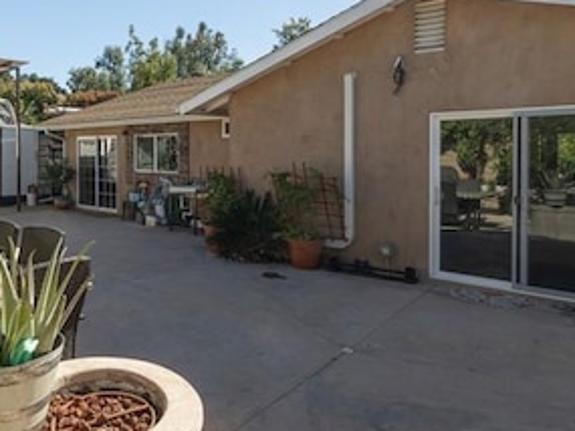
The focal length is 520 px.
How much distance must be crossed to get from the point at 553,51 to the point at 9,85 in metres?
21.5

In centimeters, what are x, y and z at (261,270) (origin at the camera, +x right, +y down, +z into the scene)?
(-49, 78, 812)

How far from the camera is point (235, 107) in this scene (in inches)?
366

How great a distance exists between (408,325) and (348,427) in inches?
94.0

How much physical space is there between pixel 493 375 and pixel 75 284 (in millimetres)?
3515

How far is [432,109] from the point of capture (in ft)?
24.7

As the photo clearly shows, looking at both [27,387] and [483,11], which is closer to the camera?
[27,387]

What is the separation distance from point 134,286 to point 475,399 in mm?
4026

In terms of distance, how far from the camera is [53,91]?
22.5 meters

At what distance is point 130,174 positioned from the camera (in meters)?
12.6

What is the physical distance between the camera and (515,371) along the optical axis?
17.0 ft

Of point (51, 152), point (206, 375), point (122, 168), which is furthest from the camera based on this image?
point (51, 152)

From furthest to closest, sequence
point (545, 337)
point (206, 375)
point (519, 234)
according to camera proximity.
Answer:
point (519, 234)
point (545, 337)
point (206, 375)

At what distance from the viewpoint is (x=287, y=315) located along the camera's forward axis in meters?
6.18

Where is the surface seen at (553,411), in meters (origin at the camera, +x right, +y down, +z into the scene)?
(1.75, 1.31, 4.50)

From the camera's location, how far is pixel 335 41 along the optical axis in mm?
8097

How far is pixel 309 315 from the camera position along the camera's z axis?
6242 millimetres

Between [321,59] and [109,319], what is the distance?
5.13 meters

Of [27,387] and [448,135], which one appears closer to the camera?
[27,387]

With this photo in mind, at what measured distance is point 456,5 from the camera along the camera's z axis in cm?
717

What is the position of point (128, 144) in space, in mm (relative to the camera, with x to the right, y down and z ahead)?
(-4066, -1806, 12478)

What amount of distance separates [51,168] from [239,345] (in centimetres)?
1096

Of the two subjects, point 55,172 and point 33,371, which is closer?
point 33,371
